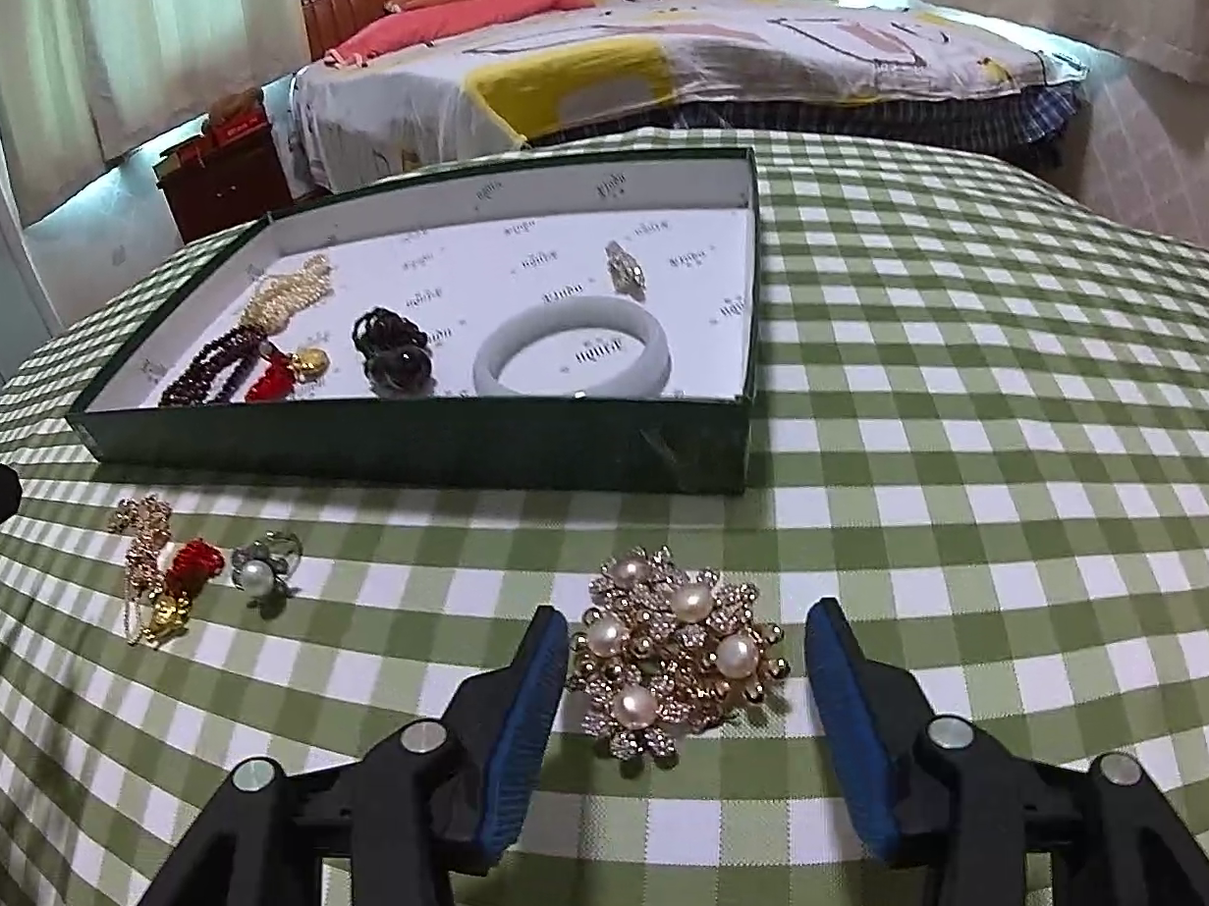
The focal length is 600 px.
<question>What is the Euclidean distance between the dark green tray @ (408, 447) and the small clip @ (626, 267)? Roughly is fine. Tell me briefly.</question>
<answer>Estimated: 13 centimetres.</answer>
<question>How wide do my fingers need to spread to hold the gold pearl brooch? Roughly is fine. Tell me briefly.</question>
<answer>About 5 centimetres across.</answer>
